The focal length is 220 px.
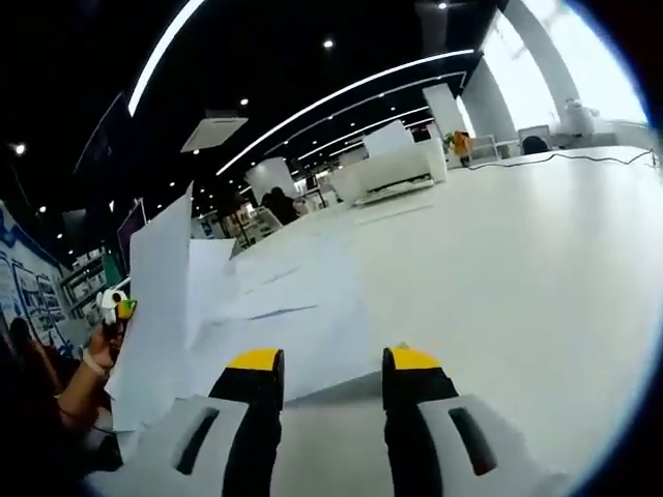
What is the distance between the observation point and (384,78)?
3454mm

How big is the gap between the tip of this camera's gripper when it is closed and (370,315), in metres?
0.047

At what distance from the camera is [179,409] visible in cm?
4.6

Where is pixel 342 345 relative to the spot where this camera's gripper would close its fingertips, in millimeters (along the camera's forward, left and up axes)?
(20, 4, -12)

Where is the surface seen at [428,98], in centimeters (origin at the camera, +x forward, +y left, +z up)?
(398.0, -234.8, 374.5)

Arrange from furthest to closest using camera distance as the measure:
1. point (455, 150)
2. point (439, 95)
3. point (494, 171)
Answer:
point (439, 95)
point (455, 150)
point (494, 171)

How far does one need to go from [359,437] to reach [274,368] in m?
0.054

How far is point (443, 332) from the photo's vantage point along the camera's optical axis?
118mm

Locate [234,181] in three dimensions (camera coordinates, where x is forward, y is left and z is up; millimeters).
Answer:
(4898, 2444, 1767)

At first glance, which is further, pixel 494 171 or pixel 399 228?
pixel 494 171

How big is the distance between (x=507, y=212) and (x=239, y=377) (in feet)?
1.118

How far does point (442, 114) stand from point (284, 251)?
5552 millimetres

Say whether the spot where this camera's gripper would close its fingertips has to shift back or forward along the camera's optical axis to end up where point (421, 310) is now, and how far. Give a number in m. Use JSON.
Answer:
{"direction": "forward", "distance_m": 0.021}

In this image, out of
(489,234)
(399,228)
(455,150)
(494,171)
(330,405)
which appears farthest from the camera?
(455,150)

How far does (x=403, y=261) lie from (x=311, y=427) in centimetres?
19.2

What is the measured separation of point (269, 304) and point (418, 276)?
180 millimetres

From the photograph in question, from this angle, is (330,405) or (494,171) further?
(494,171)

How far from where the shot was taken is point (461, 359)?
0.305 ft

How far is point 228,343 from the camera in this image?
204mm

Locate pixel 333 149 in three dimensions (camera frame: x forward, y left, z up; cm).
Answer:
(511.1, -2.3, 259.7)

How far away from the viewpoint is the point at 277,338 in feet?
0.609

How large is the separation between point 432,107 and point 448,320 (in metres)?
5.790

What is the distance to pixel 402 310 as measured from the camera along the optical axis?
0.159m

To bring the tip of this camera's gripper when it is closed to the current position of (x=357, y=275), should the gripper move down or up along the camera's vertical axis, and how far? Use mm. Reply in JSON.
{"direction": "up", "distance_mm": 28}

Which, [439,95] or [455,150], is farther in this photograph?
[439,95]

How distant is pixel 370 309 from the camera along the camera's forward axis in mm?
178

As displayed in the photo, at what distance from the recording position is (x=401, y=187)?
0.657m
